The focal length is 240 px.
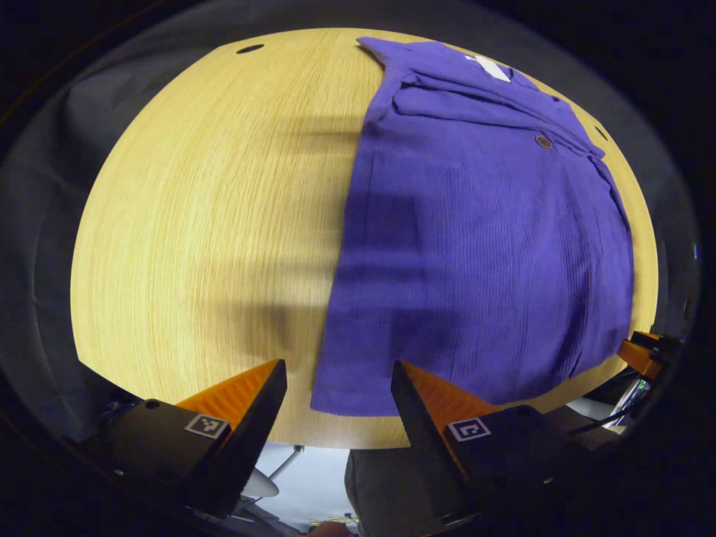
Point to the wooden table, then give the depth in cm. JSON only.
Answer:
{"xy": [198, 224], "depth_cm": 15.4}

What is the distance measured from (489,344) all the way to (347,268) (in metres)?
0.12

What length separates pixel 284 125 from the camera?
6.22 inches

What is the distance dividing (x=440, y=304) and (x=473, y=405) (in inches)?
3.14

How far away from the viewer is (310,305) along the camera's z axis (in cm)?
15.4

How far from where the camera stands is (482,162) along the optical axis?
0.543ft

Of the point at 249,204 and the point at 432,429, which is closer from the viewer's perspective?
the point at 432,429

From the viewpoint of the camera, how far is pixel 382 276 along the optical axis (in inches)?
6.04

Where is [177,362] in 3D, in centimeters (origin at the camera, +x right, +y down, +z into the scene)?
(-15.6, 9.3, 14.8)

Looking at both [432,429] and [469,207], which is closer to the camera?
[432,429]

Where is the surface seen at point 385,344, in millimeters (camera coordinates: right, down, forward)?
(19, 57, 151)

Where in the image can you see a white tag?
[491,68]

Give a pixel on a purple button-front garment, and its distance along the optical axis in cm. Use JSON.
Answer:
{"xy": [480, 239], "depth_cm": 15.7}

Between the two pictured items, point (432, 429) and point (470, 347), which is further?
point (470, 347)

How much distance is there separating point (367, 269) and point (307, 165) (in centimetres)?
9.7

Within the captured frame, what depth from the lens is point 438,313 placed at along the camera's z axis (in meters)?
0.15

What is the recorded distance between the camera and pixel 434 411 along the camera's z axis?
0.09 m

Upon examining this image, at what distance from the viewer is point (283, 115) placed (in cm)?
15.9

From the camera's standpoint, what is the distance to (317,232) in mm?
156

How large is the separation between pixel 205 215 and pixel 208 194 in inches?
0.80
